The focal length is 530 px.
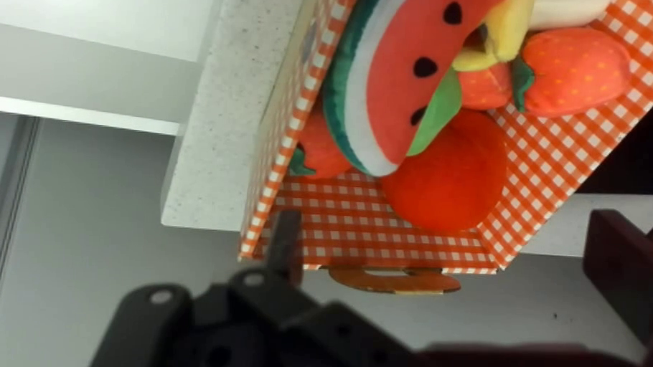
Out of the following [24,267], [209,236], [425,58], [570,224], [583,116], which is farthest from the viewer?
[570,224]

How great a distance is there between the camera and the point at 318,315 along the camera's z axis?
0.097 m

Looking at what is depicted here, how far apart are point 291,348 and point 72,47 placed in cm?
42.9

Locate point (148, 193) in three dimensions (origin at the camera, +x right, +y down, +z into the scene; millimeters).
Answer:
(-168, 9, 504)

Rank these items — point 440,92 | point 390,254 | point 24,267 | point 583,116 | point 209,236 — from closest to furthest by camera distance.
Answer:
point 440,92, point 583,116, point 390,254, point 24,267, point 209,236

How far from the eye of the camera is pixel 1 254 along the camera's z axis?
422mm

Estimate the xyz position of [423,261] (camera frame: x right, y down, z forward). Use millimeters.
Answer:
(61, 49, 332)

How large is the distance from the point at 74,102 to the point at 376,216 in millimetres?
246

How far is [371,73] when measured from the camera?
199mm

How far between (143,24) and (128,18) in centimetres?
1.3

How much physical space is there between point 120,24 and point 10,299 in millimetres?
234

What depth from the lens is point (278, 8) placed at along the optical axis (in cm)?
29.0

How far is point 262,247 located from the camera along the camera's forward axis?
0.963ft

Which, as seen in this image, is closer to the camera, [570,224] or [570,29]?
[570,29]

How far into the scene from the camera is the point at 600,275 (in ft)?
0.493

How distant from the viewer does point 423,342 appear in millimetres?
516

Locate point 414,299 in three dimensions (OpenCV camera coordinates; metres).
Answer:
(0.091, 0.119, 0.547)

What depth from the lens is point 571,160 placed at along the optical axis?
0.987ft

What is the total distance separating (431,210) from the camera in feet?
1.032

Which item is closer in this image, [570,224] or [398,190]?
[398,190]

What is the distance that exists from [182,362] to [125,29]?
0.413m

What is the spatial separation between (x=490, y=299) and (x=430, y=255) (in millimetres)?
278

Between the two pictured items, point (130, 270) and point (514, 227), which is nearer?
point (514, 227)
